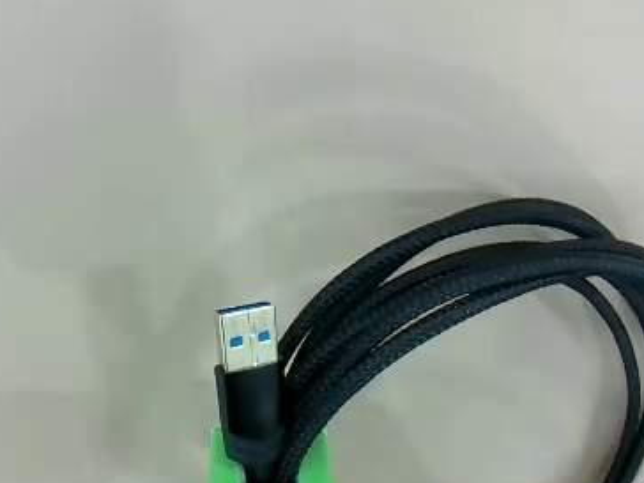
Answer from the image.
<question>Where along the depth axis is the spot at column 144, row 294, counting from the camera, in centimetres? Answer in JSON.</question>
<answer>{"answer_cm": 17.3}</answer>
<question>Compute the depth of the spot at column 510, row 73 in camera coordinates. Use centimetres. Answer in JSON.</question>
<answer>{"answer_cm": 17.1}</answer>
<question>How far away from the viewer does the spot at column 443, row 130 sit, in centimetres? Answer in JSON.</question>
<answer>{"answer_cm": 17.2}</answer>
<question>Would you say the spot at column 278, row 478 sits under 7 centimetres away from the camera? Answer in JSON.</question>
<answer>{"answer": false}</answer>
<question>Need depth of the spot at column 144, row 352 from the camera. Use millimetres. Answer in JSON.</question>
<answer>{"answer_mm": 177}</answer>
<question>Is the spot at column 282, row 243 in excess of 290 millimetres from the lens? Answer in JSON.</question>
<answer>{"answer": false}</answer>
